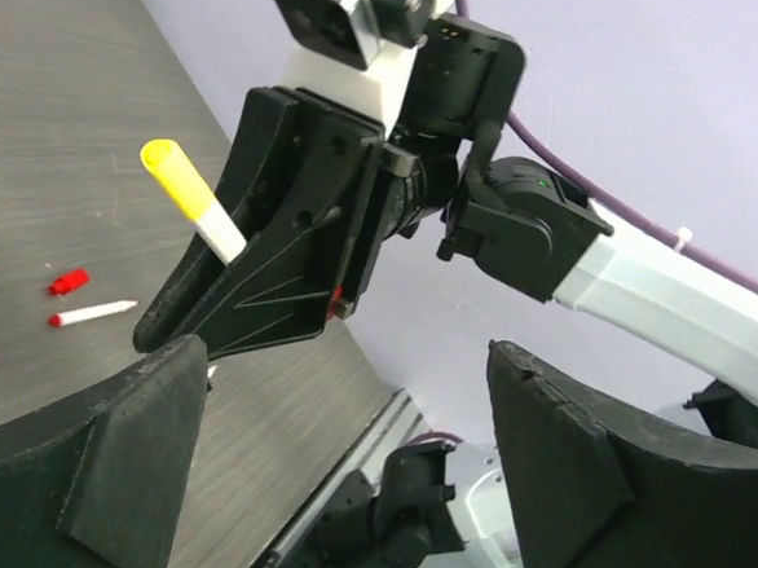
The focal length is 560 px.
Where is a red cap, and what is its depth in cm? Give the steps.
Pixel: (69, 281)
Edges: (50, 292), (88, 273)
Size in the image = sqrt((88 - 50)**2 + (292 - 273)**2) = 42 px
Actual size ~ 3.3 cm
Distance = focal length * actual size / size in the image = 560 * 3.3 / 42 = 44.0 cm
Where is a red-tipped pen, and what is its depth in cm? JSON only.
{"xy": [93, 313], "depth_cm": 45.0}
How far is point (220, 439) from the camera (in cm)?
49.1
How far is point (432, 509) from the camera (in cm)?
43.1
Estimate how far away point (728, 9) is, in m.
0.574
